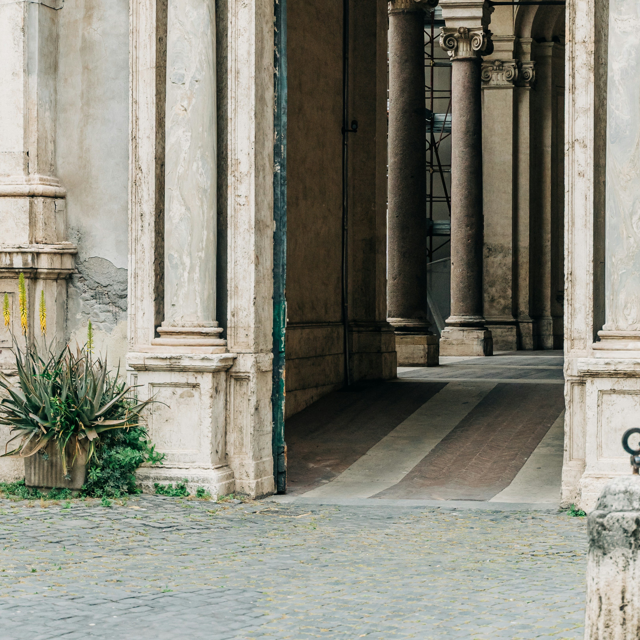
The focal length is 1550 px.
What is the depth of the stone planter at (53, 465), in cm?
968.0
